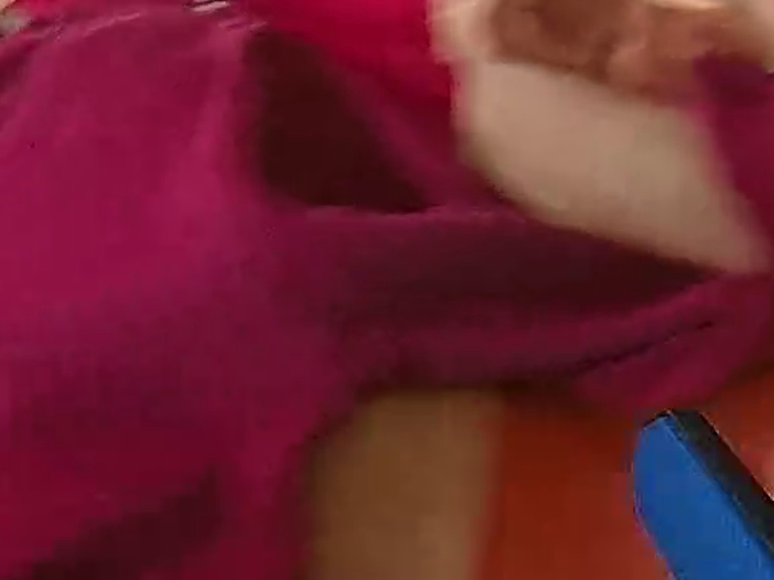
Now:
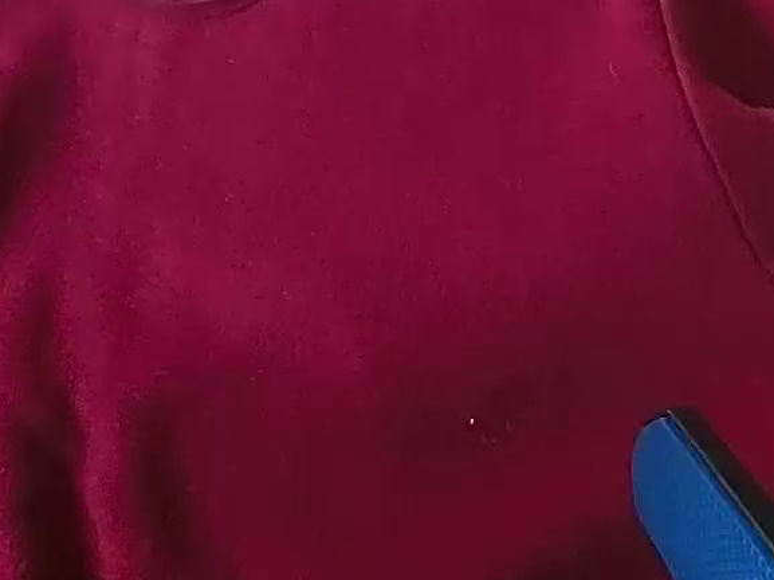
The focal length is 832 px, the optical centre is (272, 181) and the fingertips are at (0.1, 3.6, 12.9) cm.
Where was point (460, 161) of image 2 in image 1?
[84, 262]
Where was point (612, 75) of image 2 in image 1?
[198, 191]
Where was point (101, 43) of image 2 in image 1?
out of view
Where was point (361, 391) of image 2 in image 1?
[14, 444]
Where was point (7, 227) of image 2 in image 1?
out of view
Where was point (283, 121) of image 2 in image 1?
out of view
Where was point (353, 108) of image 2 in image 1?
[24, 224]
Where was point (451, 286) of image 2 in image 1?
[70, 357]
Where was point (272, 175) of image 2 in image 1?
out of view
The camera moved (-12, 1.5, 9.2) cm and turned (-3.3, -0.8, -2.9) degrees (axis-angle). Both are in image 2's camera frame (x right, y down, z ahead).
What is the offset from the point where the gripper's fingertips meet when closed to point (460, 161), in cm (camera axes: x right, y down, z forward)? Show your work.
In image 1: (84, 262)
Lens distortion: small
Without the rotation = (84, 262) rotated by (3.3, 0.8, 2.9) degrees = (94, 204)
Shift in x = 94 − 460 = -366 px
Pixels from centre = 94 − 272 = -178 px
Depth = (focal length × move right − pixels from centre × move ahead) ÷ shift = (832 × (-12) − (-178) × 9.2) ÷ (-366) = (-9984 − (-1637.6)) ÷ (-366) = -8346.4 ÷ (-366) = 22.8 cm
Right of the camera = (x − centre x) × depth ÷ focal length = (460 − 272) × 22.8 ÷ 832 = 5.2 cm
Down from the camera = (y − centre y) × depth ÷ focal length = (161 − 181) × 22.8 ÷ 832 = -0.5 cm
From the fingertips = (right, down, depth) − fingertips = (5.2, -0.5, 22.8) − (0.1, 3.6, 12.9) = (5.1, -4.1, 9.9) cm
Between the fingers? no
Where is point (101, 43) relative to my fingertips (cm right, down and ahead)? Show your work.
In image 1: out of view, so can't triangulate
Estimated depth ≈ 27.2 cm
Right of the camera = (x − centre x) × depth ÷ focal length = (101 − 272) × 27.2 ÷ 832 = -5.6 cm
Down from the camera = (y − centre y) × depth ÷ focal length = (43 − 181) × 27.2 ÷ 832 = -4.5 cm
From the fingertips = (right, down, depth) − fingertips = (-5.6, -4.5, 27.2) − (0.1, 3.6, 12.9) = (-5.7, -8.1, 14.3) cm
Between the fingers? no
